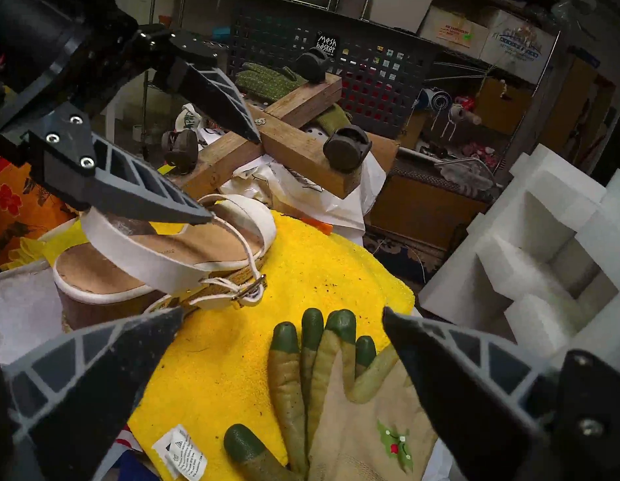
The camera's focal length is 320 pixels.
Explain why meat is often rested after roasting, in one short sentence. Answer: Resting helps the meat keep more of its juices when it is cut.
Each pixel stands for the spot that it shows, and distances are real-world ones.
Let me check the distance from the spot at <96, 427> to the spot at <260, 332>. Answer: Around 0.197 m, point to point.
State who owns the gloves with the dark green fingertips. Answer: Can't tell from the photo.
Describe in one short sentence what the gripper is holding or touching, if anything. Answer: A gripper at the upper left appears to be at the strap of a white sandal, while the jaws at the bottom hold nothing.
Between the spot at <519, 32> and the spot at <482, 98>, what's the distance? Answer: Roughly 0.447 m in a straight line.
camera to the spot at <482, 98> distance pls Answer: It's 1.874 m away.
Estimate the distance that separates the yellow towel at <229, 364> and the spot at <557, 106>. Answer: approx 2.925 m
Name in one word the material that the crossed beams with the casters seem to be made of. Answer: Wood
